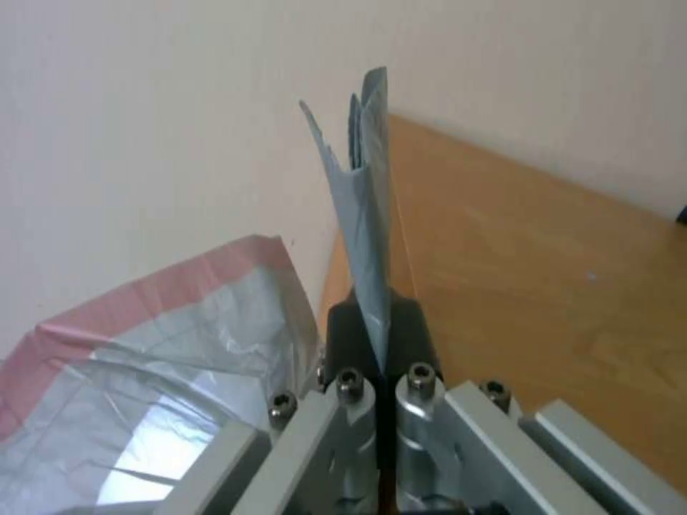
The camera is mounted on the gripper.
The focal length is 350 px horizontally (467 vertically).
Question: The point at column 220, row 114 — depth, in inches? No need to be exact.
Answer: 15 in, roughly.

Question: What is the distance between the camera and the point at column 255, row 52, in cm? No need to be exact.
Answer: I'd say 35 cm.

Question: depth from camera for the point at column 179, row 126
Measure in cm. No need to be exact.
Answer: The camera is 38 cm from the point at column 179, row 126.

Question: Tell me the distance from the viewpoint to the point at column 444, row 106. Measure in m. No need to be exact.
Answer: It's 0.38 m away.

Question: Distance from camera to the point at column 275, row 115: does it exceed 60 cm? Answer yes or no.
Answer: no

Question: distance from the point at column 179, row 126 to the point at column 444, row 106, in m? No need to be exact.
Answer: That's roughly 0.29 m.

